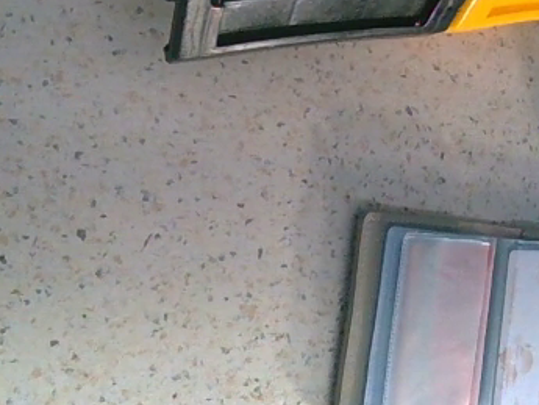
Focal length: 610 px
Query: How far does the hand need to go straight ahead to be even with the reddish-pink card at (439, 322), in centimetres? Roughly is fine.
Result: 15 centimetres
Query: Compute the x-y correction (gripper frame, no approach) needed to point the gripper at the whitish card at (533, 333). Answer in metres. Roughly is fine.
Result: Right by 0.14 metres, down by 0.15 metres
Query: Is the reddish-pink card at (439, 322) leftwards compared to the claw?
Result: No
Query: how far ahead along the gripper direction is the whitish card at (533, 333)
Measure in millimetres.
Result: 167 millimetres
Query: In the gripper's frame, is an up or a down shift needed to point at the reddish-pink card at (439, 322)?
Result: Down
